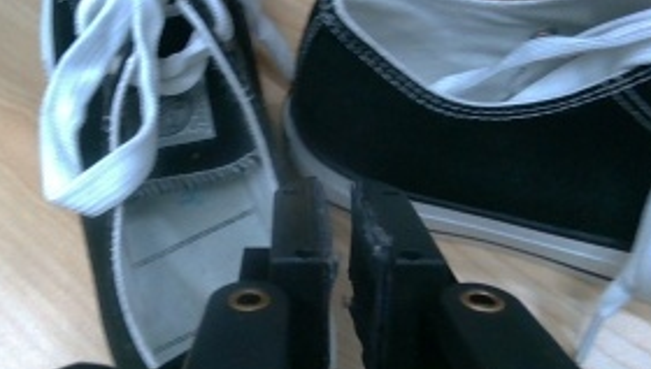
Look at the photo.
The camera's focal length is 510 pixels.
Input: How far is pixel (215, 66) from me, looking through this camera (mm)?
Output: 185mm from the camera.
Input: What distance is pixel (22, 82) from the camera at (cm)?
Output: Its depth is about 22.3cm.
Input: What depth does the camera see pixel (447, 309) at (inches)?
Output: It's roughly 2.9in from the lens.
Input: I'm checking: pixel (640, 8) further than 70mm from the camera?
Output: Yes
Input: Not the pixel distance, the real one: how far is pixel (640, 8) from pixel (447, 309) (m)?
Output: Around 0.121m.
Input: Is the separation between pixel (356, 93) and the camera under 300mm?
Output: Yes
